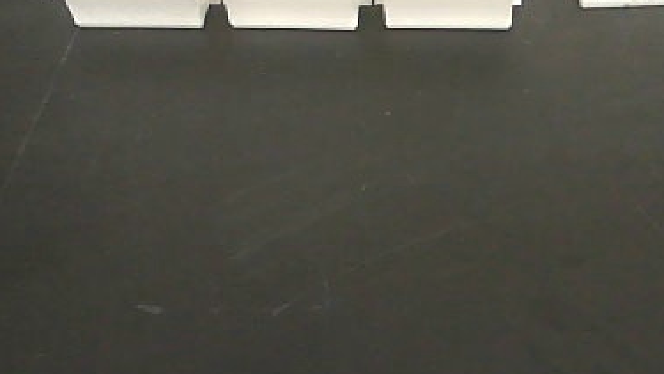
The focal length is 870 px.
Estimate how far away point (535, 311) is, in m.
0.66
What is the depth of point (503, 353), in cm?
64.2
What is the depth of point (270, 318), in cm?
65.5
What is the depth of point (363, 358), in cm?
63.4
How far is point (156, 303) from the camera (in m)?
0.67
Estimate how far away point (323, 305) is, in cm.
66.6
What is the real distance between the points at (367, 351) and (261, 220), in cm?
16.5
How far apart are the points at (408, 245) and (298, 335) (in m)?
0.12
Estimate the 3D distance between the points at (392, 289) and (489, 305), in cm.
7.7
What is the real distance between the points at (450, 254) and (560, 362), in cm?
13.6
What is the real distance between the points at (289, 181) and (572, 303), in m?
0.27
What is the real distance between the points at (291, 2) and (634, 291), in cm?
45.8
